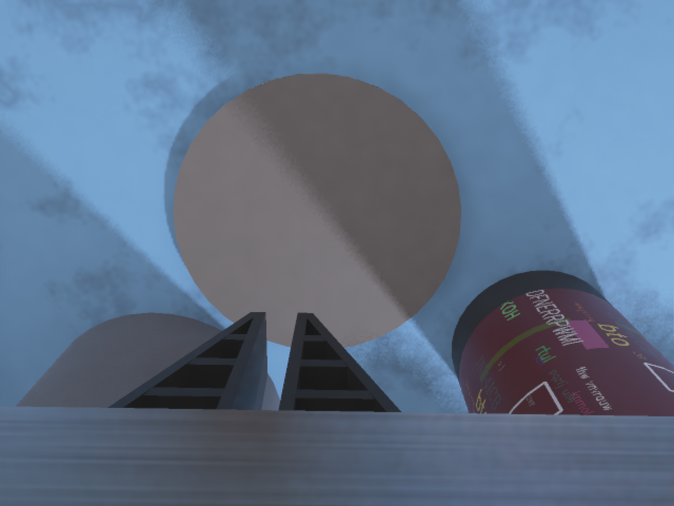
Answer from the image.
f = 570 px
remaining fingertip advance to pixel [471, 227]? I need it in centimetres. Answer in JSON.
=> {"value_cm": 8.0}
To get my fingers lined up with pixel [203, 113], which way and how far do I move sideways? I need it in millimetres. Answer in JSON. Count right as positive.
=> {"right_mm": -30}
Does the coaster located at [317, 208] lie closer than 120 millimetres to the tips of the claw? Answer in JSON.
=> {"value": true}
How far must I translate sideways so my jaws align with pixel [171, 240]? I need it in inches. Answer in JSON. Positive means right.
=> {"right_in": -1.8}
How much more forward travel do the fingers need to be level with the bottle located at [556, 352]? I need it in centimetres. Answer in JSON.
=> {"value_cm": 3.1}
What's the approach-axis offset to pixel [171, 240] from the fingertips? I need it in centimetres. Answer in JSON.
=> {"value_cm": 8.1}
